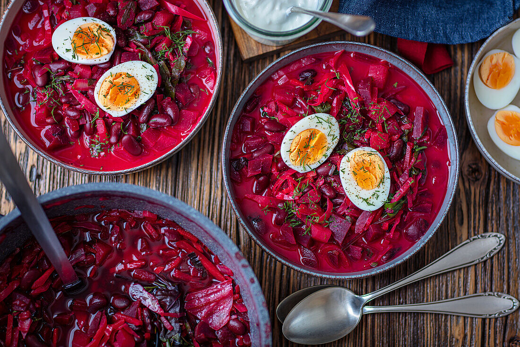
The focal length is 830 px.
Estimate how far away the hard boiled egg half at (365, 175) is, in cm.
73.2
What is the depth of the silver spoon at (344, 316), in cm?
74.5
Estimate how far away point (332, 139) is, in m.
0.731
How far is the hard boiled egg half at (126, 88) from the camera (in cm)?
73.2
